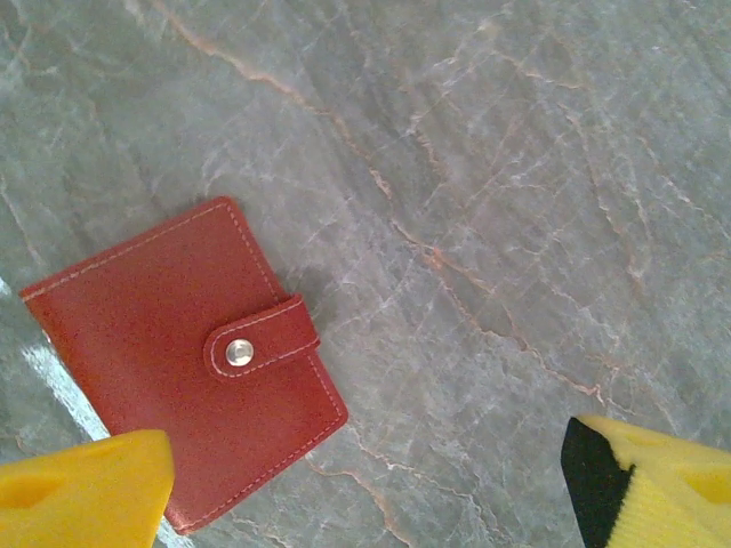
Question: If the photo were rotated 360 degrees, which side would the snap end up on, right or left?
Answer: left

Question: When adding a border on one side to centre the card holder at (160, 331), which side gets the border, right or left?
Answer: left

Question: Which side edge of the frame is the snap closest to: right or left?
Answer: left

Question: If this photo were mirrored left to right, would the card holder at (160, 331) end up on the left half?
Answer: no

